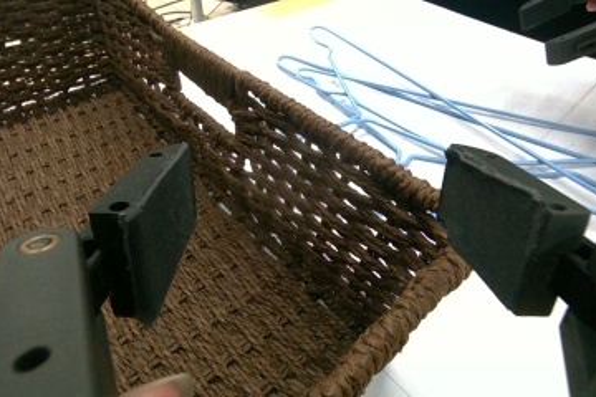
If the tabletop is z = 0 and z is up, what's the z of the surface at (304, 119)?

around 0.114 m

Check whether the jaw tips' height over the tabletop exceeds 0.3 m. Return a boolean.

false

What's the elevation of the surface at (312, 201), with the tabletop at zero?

around 0.074 m

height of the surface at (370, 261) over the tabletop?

around 0.068 m

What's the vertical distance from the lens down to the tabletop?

around 0.212 m

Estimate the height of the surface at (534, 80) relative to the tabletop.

around 0.000 m

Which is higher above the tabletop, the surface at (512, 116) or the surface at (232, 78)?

the surface at (232, 78)

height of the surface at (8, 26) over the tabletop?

around 0.081 m

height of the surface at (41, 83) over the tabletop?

around 0.028 m

